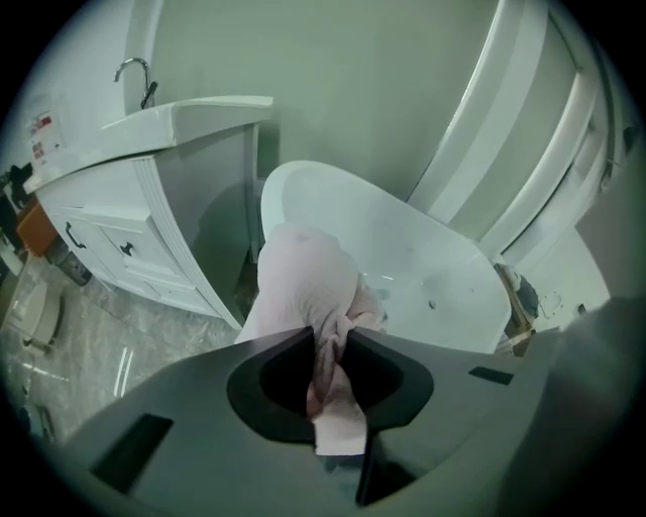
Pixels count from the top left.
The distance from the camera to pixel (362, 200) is 24.1 inches.
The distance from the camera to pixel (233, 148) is 14.0 inches.
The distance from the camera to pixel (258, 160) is 25.6 inches.
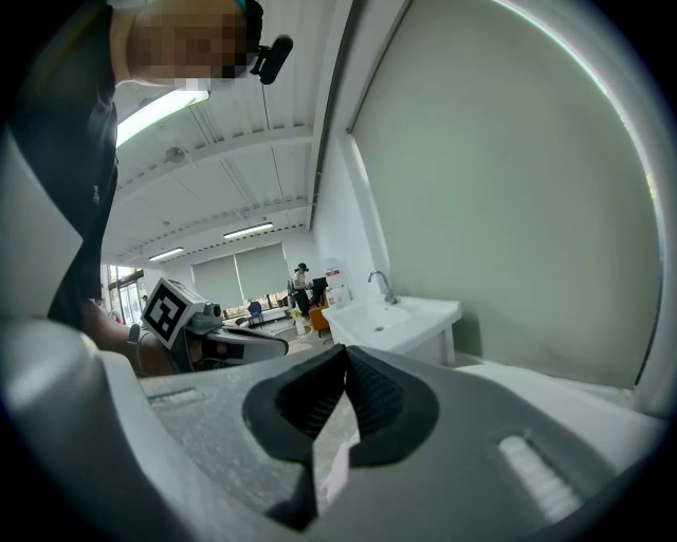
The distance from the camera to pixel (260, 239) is 187.6 inches.
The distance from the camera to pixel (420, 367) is 2.8 inches.
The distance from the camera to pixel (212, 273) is 174.4 inches.
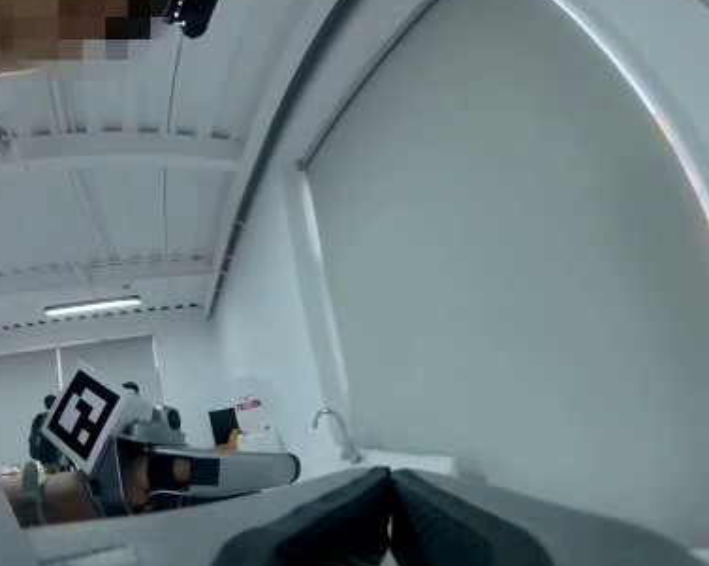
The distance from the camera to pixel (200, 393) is 164.0 inches.
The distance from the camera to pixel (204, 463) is 6.5 inches.
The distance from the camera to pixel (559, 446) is 23.7 inches.
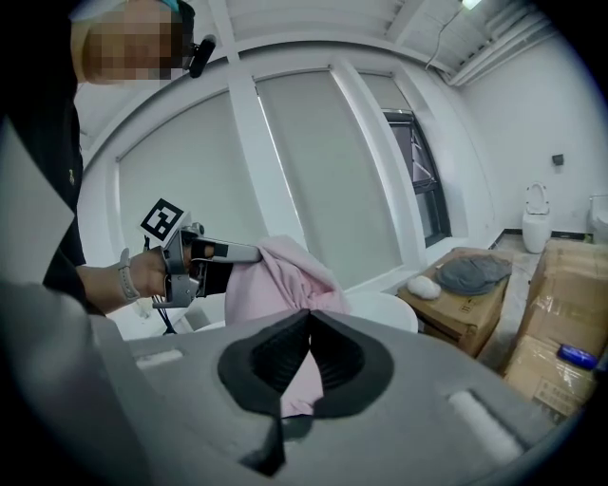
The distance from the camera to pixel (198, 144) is 36.8 inches.
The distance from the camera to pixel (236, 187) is 39.8 inches.
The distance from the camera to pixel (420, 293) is 23.5 inches.
